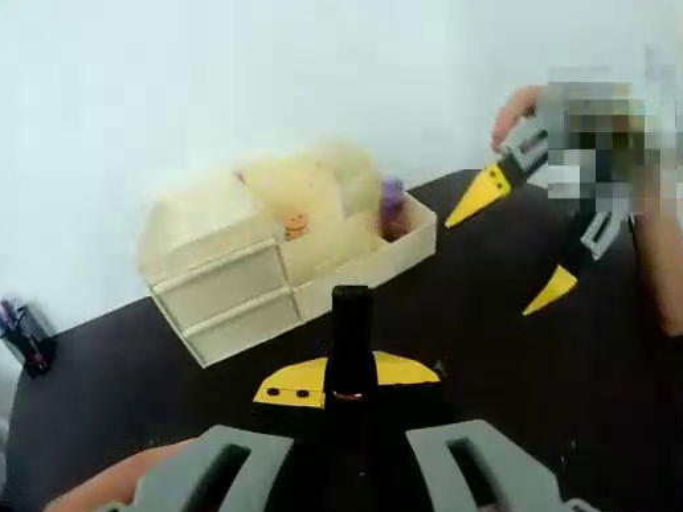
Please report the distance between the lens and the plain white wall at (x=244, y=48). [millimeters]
Estimated at 314 mm.
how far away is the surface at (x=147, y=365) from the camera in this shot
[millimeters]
That's 278 mm.
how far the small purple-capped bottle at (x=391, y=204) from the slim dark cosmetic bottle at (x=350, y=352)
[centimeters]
~28 cm
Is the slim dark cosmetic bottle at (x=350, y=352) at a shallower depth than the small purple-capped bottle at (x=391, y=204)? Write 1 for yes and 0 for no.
1
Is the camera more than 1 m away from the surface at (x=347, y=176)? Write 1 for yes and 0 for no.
0
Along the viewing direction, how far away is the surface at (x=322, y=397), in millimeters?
Close to 80 mm.
